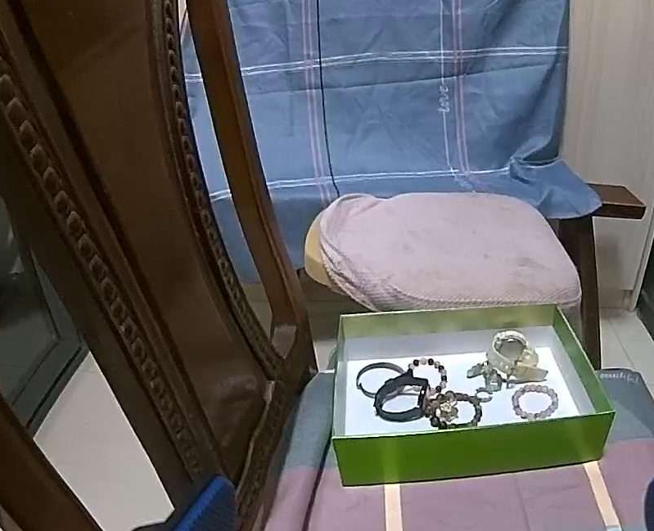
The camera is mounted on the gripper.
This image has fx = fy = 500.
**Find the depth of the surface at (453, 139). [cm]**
It's about 117.5cm away.

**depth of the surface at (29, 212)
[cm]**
22.5cm from the camera.

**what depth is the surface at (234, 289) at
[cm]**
I'd say 42.6cm.

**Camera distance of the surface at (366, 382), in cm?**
Maybe 59.7cm.

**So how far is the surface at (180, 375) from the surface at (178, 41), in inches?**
Around 10.0in.

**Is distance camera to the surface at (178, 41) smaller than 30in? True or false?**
True

